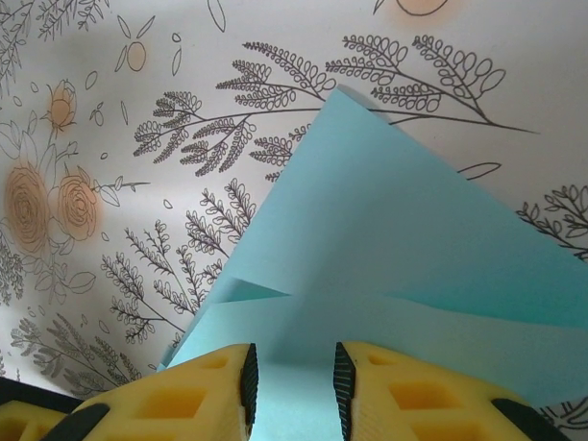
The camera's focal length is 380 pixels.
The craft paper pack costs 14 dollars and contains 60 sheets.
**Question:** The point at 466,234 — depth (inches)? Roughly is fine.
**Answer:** 3 inches

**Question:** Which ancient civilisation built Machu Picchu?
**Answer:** The Inca

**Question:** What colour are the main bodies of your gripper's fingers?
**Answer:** Yellow

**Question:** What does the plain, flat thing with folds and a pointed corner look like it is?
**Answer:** A folded sheet of paper

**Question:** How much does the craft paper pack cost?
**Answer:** 14 dollars

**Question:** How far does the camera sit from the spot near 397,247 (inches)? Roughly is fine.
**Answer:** 3 inches

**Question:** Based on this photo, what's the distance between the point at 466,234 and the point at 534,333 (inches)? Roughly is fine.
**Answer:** 1 inch

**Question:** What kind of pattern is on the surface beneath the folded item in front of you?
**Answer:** Leafy branches and flowers

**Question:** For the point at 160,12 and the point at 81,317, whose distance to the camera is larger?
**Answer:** The point at 81,317

